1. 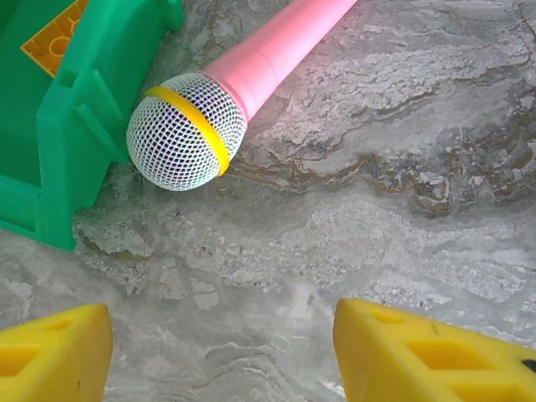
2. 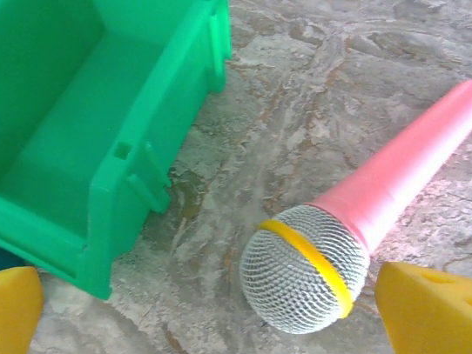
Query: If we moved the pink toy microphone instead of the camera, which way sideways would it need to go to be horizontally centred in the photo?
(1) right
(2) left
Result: 2
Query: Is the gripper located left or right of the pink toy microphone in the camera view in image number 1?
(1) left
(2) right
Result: 2
